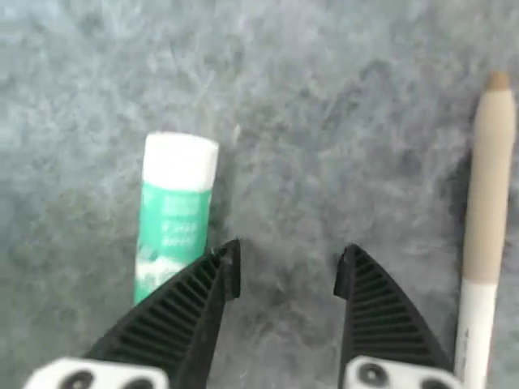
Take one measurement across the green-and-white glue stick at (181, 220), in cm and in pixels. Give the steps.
Actual size ≈ 2.3 cm
Edges: (140, 216), (207, 223)
Size in pixels = √((207 − 140)² + (223 − 216)²) = 67 px
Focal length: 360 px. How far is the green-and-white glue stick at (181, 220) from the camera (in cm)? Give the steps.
Distance = focal length × actual size / size in pixels = 360 × 2.3 / 67 = 12.4 cm
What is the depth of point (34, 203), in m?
0.131
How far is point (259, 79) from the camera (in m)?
0.121
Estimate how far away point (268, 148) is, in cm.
12.7
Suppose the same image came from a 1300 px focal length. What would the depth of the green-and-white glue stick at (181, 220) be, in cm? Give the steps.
Distance = focal length × actual size / size in pixels = 1300 × 2.3 / 67 = 44.6 cm
